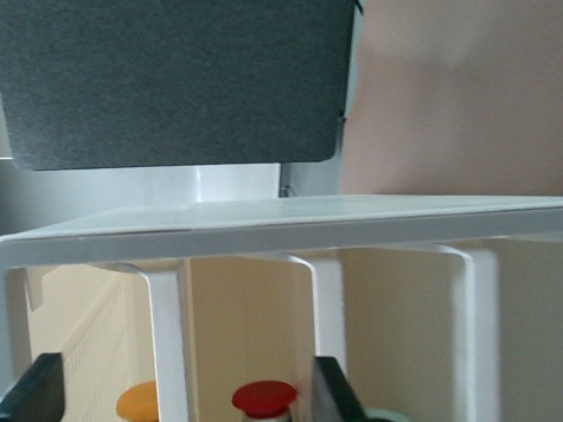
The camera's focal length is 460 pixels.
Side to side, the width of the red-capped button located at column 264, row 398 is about 2 centimeters.
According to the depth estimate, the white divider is 18 centimeters from the camera.
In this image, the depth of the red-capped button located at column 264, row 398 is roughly 27 centimeters.
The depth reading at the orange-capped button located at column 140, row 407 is 25 centimeters.
